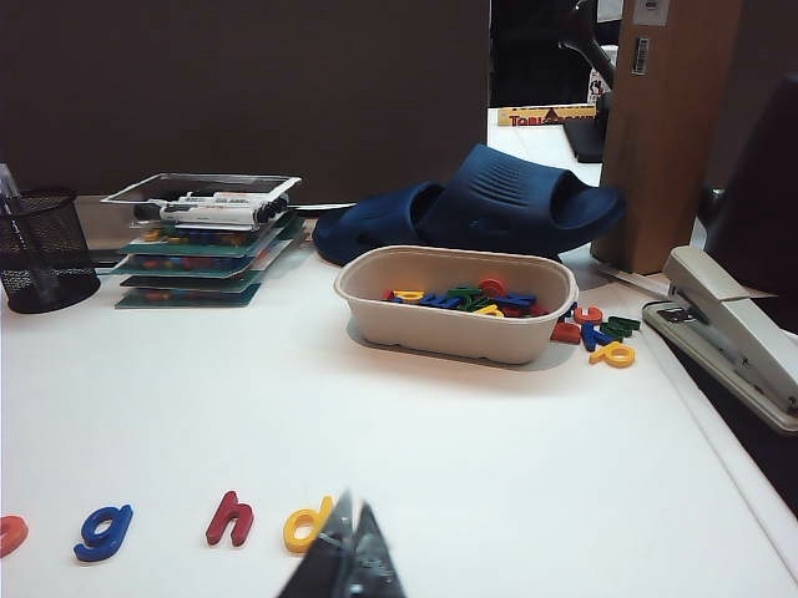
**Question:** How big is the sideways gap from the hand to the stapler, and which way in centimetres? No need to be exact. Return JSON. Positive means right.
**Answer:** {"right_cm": 22}

